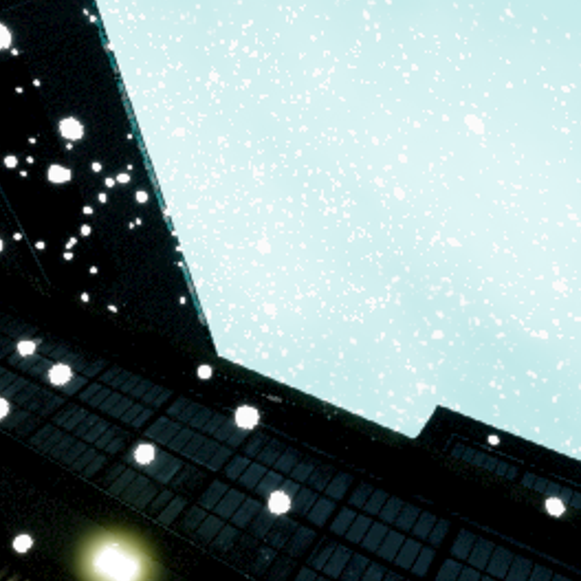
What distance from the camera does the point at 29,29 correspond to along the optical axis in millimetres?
17483

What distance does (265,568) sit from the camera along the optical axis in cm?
744

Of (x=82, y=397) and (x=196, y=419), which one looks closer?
(x=196, y=419)

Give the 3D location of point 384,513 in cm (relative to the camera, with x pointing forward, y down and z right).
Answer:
(754, 227, 104)

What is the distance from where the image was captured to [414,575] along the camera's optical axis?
700 centimetres

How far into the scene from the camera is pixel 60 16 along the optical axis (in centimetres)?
1794

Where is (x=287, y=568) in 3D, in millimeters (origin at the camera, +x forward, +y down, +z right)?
(7379, 2672, 63)

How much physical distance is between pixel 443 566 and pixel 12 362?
6.45m

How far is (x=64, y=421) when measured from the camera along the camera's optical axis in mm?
9490

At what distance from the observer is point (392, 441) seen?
782cm

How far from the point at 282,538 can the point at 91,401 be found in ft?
10.8

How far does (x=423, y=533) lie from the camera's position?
23.9 ft

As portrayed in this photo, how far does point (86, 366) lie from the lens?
10142mm

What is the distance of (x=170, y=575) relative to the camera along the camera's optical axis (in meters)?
7.48

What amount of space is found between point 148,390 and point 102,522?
1.90m

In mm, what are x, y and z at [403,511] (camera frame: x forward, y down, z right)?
(7503, 2253, 1242)

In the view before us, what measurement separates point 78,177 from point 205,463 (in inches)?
531

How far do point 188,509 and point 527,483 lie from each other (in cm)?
534

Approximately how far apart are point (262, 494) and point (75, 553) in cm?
186
